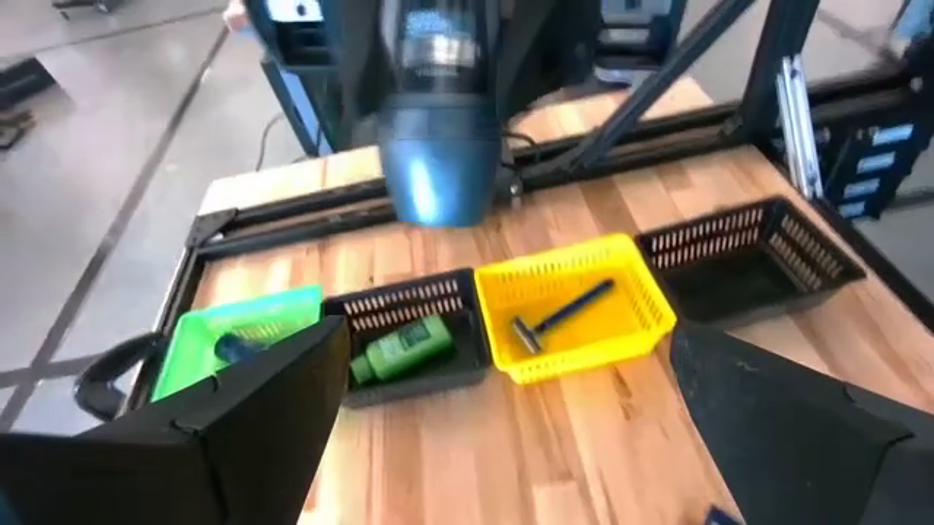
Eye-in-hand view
**In which direction and by how much should the end effector translate sideways to align with the green mini bottle? Round it.**
3 inches left

**What's the fingertip-to-target distance if the target is the yellow bin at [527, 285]? Round it.**
14 inches

**gripper pushed 20 inches where it points... still short of the green mini bottle? (yes/no)**
no

**Looking at this wrist-camera photo, should the end effector go up or down to be pointed right at the green mini bottle?**
down

